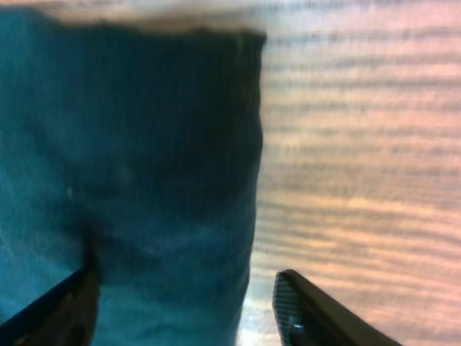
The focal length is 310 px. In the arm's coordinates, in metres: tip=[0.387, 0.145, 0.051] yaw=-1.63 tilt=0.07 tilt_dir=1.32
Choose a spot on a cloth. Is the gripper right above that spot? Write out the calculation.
Cloth: pixel (69, 133)
Spot straight below the gripper: (193, 202)
Offset right in the picture ~ -0.056 m
Offset up in the picture ~ 0.030 m
Picture right, in the arm's axes = (cos(yaw), sin(yaw)) = (cos(-1.63), sin(-1.63)) = (-0.059, -0.998)
Picture up, in the arm's axes = (-sin(yaw), cos(yaw)) = (0.998, -0.059)
Move = offset right * picture right + offset up * picture up = -0.056 * (-0.059, -0.998) + 0.030 * (0.998, -0.059) = (0.033, 0.054) m
New position = tip + move = (0.387, 0.145) + (0.033, 0.054) = (0.420, 0.199) m
Length of the move = sqrt(0.033**2 + 0.054**2) = 0.063 m
Lined up (within 0.02 m)? 0.063 >= 0.02, so no
